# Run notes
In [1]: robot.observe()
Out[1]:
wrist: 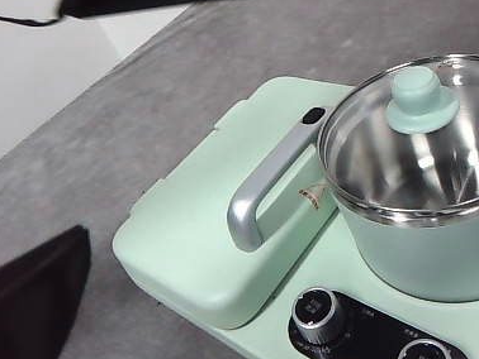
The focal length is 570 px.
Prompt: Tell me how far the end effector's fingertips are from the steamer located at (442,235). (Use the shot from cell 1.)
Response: Around 0.244 m to the steamer located at (442,235).

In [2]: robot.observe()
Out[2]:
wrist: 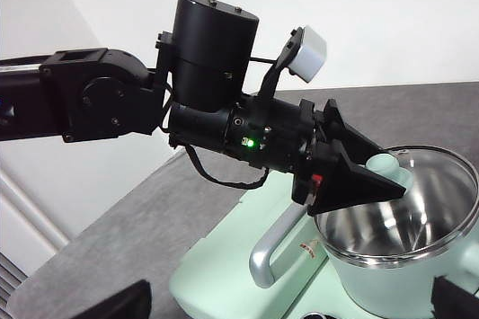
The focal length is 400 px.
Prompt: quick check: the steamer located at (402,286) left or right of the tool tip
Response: Going by the photo, right.

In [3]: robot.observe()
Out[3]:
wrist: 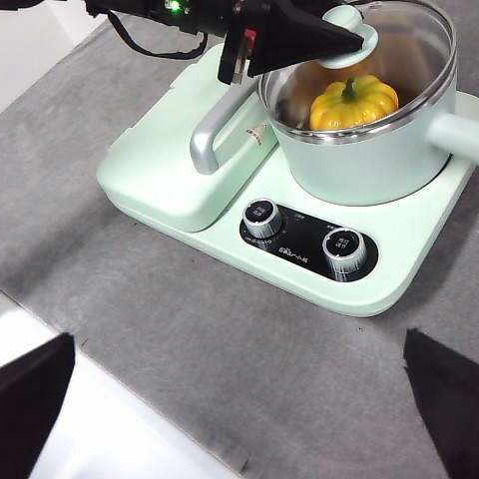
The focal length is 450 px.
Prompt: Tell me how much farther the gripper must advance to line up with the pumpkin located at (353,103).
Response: 0.313 m from the fingertips.

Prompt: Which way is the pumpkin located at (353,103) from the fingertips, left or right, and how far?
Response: It's 0.101 m right.

